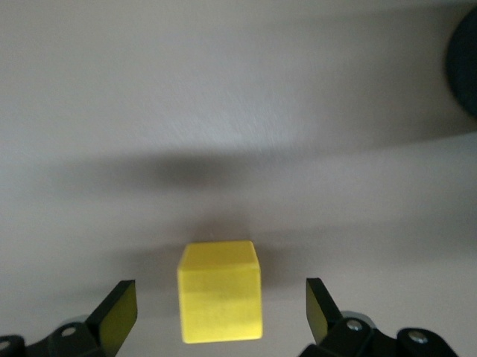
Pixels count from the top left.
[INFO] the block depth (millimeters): 173
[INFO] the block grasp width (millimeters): 50
